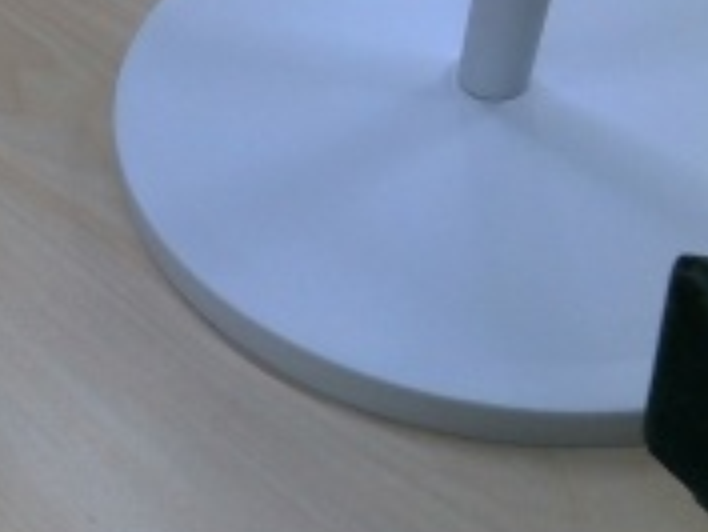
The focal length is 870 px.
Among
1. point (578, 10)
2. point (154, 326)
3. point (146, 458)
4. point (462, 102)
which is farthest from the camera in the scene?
point (578, 10)

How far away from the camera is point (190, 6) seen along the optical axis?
0.848 ft

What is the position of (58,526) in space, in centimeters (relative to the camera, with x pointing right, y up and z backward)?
(-5.8, -5.1, -16.4)

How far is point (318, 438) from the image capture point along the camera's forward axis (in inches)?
7.13

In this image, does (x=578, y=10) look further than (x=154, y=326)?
Yes

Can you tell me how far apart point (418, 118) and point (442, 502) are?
100 millimetres

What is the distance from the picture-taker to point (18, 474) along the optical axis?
0.171 m

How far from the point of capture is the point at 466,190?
0.702ft

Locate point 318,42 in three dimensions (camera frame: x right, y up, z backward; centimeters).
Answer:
(-1.1, 6.4, -24.9)

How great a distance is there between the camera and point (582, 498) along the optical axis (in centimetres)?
17.7

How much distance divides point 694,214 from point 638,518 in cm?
7.2

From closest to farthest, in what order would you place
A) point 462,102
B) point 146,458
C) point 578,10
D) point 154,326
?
point 146,458
point 154,326
point 462,102
point 578,10

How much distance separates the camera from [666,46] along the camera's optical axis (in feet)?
0.831

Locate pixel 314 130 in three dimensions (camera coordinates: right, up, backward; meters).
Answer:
(-0.011, 0.035, -0.225)

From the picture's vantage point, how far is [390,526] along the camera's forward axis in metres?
0.170

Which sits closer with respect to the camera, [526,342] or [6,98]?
[526,342]

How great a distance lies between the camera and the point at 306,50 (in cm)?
24.7

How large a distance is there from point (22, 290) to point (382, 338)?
0.287 ft

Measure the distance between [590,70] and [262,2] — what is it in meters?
0.094

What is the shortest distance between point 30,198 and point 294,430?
9.8cm

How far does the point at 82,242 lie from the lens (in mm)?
212

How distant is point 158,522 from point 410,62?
0.142 meters
